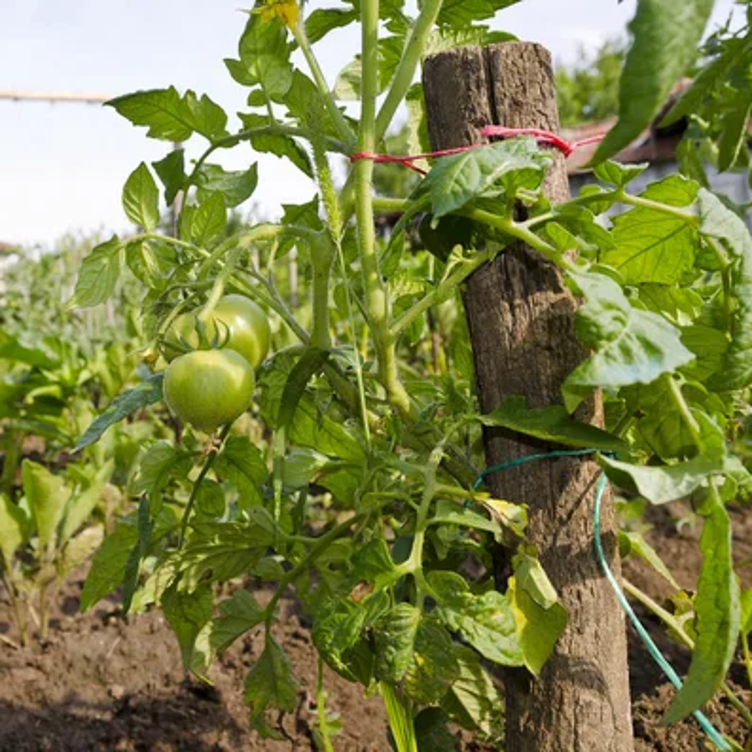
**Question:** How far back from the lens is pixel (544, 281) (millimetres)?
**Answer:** 812

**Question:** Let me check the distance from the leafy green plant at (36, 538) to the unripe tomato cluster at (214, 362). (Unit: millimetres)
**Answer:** 897

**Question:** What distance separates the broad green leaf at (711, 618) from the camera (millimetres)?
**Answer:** 684

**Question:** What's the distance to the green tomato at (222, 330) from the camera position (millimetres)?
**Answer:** 785

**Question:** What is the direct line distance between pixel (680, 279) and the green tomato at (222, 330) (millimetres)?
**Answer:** 328

